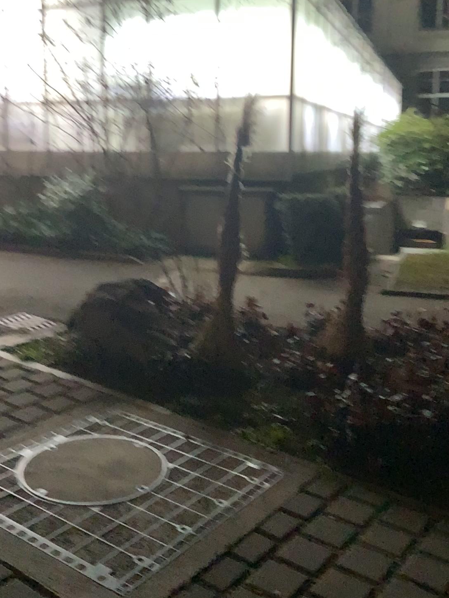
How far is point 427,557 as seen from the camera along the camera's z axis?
2580mm

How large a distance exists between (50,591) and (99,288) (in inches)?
103

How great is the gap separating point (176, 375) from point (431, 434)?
157 centimetres

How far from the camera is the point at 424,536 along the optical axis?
2723 mm

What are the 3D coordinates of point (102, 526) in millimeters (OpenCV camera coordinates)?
(-475, 886, 2624)

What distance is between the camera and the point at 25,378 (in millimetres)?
4125

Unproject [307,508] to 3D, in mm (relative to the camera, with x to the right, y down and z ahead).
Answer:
(348, 885, 2877)

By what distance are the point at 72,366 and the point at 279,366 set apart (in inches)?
52.7

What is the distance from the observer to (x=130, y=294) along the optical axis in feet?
14.8

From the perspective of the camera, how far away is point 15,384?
4.03 m

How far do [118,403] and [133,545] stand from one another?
1.40 m

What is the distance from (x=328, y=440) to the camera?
3.36 m

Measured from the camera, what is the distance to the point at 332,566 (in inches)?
98.0

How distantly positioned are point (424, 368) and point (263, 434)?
2.95 ft

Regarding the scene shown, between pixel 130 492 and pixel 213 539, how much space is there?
1.51 ft

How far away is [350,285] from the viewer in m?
4.39

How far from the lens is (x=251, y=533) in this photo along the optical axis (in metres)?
2.67

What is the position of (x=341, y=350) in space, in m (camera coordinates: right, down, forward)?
(0.76, 0.34, 4.40)
